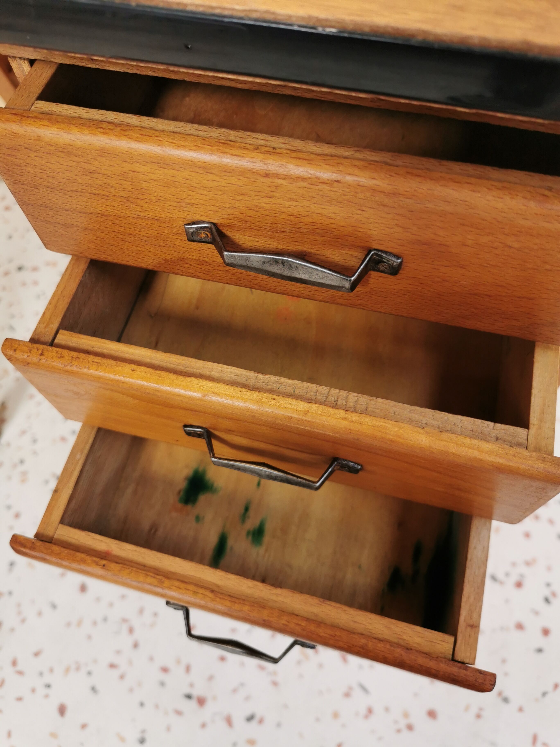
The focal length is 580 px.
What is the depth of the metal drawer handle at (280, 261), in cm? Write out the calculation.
Opposite edges: (188, 240), (397, 274)
Real span: about 12.2 cm
Span in pixels = sqrt((397 - 188)^2 + (274 - 240)^2) = 212 px
Depth = focal length * real span / span in pixels = 580 * 12.2 / 212 = 33.4 cm
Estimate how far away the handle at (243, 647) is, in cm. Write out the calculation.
Opposite edges: (165, 604), (314, 648)
Real span: about 12.3 cm
Span in pixels = sqrt((314 - 165)^2 + (648 - 604)^2) = 155 px
Depth = focal length * real span / span in pixels = 580 * 12.3 / 155 = 46.0 cm
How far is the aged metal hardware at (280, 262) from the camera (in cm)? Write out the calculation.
Opposite edges: (187, 240), (397, 274)
Real span: about 12.2 cm
Span in pixels = sqrt((397 - 187)^2 + (274 - 240)^2) = 213 px
Depth = focal length * real span / span in pixels = 580 * 12.2 / 213 = 33.2 cm
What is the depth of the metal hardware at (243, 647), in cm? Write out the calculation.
Opposite edges: (166, 605), (314, 649)
Real span: about 12.3 cm
Span in pixels = sqrt((314 - 166)^2 + (649 - 605)^2) = 154 px
Depth = focal length * real span / span in pixels = 580 * 12.3 / 154 = 46.3 cm
